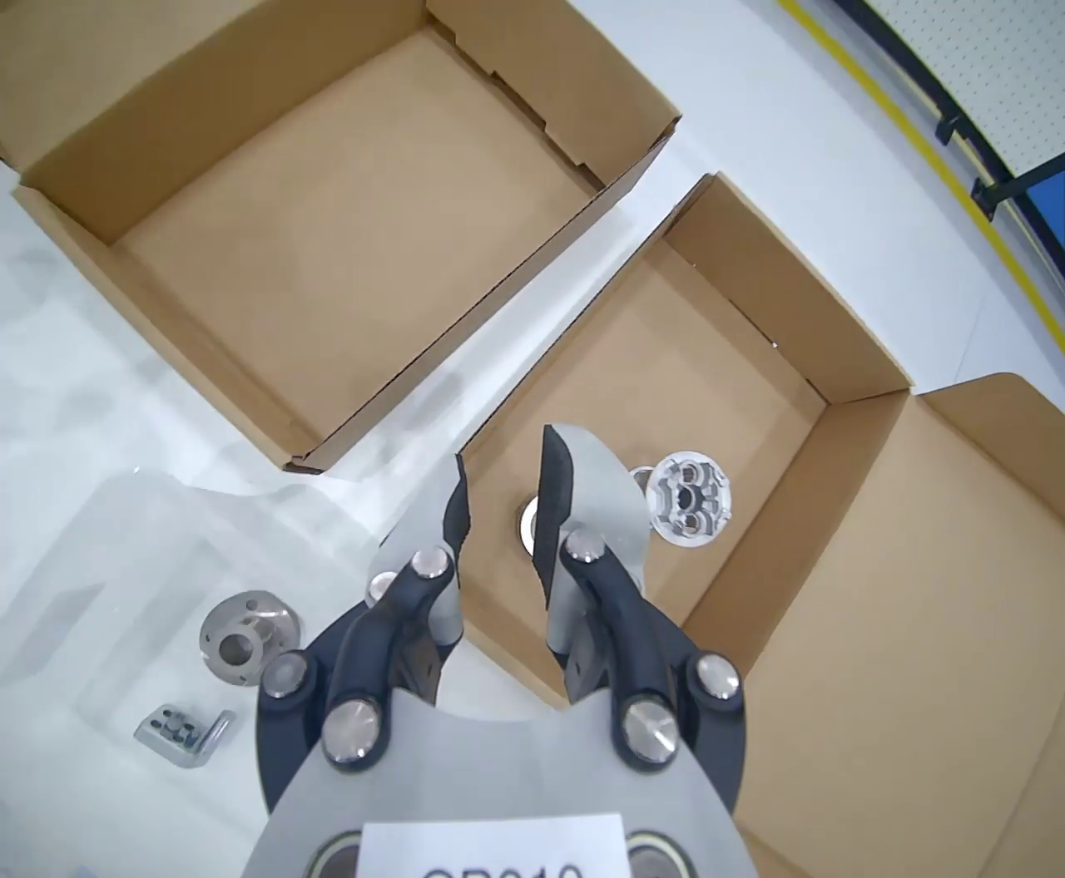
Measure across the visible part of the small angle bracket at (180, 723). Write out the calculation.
Physical span ≈ 4.1 cm
Opposite edges: (158, 709), (217, 747)
Span in pixels = sqrt((217 - 158)^2 + (747 - 709)^2) = 70 px
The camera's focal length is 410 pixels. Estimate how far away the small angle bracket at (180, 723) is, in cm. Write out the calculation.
Depth = focal length * physical span / span in pixels = 410 * 4.1 / 70 = 24.0 cm
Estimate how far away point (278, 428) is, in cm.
22.2
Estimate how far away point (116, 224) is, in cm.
23.5
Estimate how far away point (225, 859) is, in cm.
22.8
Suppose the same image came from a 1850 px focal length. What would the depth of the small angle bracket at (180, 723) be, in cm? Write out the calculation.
Depth = focal length * physical span / span in pixels = 1850 * 4.1 / 70 = 108.4 cm
